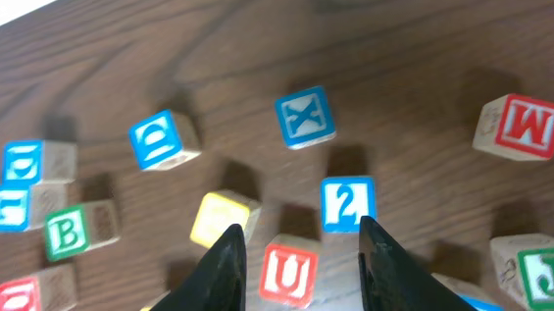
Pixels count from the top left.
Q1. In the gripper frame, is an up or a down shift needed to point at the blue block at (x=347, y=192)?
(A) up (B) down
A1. B

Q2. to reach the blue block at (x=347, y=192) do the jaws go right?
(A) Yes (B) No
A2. A

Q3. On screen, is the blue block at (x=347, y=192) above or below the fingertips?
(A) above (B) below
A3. A

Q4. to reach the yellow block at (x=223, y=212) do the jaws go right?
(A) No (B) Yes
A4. A

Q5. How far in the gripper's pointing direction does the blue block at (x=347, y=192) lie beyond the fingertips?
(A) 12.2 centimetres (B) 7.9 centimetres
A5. B

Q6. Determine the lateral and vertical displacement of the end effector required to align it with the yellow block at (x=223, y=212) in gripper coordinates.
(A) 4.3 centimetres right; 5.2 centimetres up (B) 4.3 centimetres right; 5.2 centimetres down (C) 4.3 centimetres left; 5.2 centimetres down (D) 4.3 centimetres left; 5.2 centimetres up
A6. C

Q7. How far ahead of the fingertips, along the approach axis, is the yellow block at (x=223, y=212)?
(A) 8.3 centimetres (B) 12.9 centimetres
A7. A

